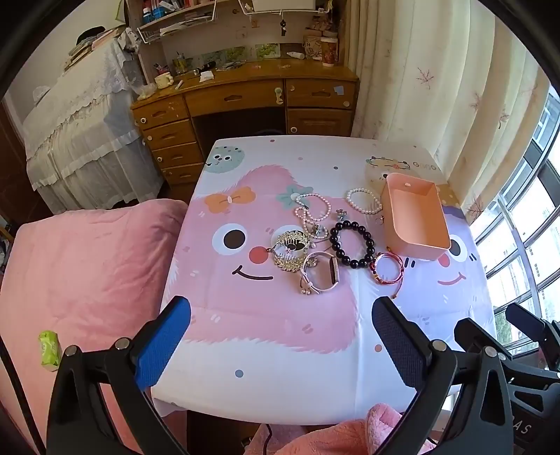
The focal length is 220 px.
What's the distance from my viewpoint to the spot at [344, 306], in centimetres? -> 31.6 cm
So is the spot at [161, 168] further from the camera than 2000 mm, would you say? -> no
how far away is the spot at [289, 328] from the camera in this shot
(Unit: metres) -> 0.304 m
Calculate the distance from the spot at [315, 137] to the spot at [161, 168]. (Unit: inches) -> 43.3 in
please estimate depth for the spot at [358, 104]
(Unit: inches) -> 31.5 in
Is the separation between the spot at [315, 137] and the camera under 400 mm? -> no
